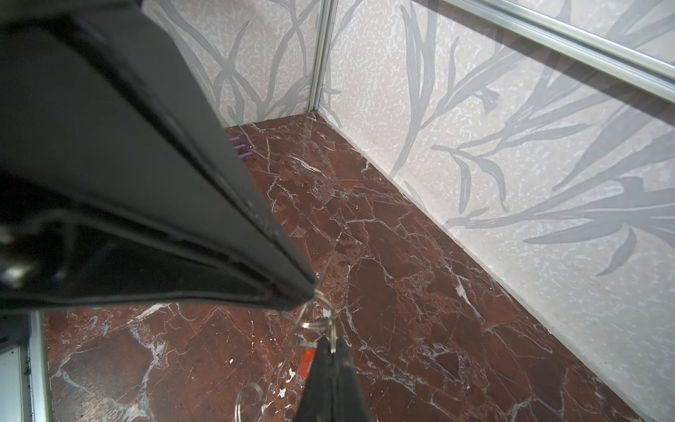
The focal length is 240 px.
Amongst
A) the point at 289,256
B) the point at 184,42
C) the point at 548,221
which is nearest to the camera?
the point at 289,256

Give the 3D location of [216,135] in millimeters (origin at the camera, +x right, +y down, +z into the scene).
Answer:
(-29, -18, 60)

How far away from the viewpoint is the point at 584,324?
475 millimetres

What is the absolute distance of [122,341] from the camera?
327 mm

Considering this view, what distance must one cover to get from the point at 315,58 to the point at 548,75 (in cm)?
60.8

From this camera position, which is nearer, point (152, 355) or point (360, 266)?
point (152, 355)

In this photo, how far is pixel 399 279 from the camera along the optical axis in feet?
1.59

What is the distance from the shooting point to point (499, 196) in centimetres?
51.9

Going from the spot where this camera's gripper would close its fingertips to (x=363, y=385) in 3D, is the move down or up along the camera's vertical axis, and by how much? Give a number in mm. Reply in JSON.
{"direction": "down", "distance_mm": 192}

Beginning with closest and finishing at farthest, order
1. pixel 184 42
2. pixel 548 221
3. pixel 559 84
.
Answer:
pixel 559 84 < pixel 548 221 < pixel 184 42

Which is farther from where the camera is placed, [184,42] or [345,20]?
[345,20]

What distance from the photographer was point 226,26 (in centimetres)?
57.7

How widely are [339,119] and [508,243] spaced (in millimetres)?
588

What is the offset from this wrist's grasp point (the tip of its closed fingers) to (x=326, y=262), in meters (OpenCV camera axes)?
(-0.005, 0.043, 0.378)

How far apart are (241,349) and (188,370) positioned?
0.225ft

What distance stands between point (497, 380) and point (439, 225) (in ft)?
1.09

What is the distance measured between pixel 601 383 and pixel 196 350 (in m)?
0.71

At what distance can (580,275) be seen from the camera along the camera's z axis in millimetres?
456

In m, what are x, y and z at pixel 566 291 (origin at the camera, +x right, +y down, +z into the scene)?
(0.481, 0.148, 0.480)

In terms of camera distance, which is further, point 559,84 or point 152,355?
point 559,84

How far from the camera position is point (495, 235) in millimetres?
551

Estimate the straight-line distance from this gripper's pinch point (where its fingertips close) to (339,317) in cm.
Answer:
34.0

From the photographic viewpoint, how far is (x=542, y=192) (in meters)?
0.46

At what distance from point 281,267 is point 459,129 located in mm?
593

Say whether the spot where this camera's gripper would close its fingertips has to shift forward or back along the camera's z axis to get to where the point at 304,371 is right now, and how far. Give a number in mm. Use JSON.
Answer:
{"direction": "forward", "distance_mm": 257}

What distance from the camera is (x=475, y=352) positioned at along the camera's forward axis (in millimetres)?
426

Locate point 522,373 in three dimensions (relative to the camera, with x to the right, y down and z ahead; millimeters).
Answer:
(345, 267, 422)
